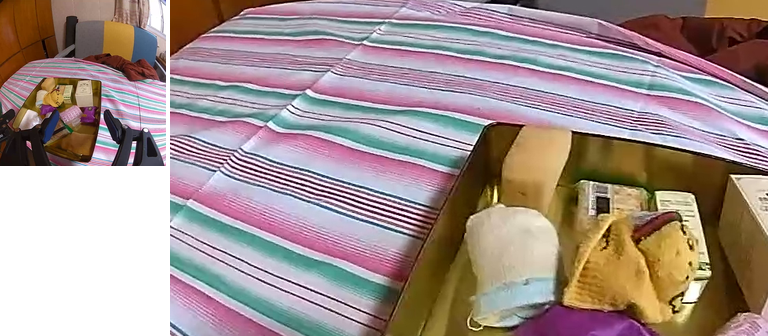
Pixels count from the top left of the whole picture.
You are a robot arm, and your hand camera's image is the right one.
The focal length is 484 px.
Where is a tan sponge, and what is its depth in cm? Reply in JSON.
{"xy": [537, 164], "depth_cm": 29.9}
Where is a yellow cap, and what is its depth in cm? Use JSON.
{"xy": [635, 262], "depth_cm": 22.6}
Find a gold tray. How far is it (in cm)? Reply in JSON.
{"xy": [446, 231], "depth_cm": 29.4}
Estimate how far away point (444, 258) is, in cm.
29.8
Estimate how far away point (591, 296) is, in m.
0.238
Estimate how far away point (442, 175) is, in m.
0.380
